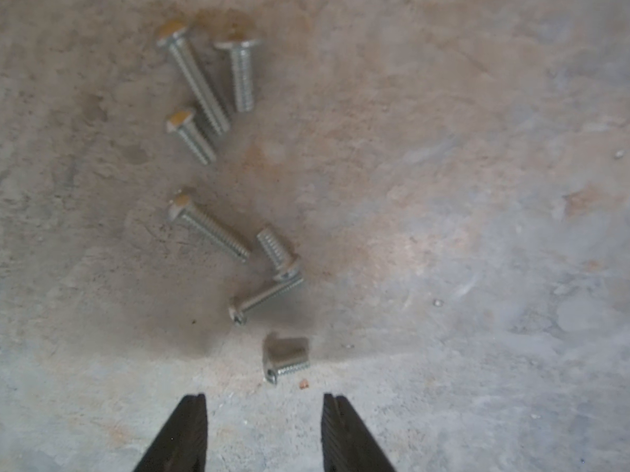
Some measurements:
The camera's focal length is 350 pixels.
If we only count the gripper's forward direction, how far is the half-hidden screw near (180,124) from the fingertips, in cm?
1.4 cm

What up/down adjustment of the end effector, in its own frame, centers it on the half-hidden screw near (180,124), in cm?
6.7 cm up

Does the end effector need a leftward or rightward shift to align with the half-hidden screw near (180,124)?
left

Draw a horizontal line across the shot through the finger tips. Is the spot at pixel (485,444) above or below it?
below

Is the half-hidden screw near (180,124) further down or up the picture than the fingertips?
up

